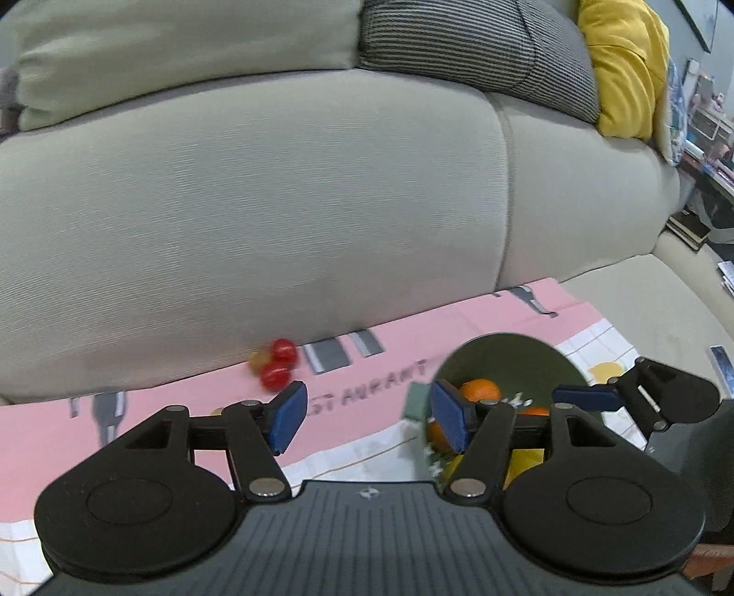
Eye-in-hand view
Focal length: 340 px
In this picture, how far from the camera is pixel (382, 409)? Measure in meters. 0.330 meters.
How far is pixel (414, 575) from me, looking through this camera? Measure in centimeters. 4.0 centimeters.
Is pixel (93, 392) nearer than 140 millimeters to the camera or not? Nope.
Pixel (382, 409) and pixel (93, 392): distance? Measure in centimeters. 33.4 centimeters.
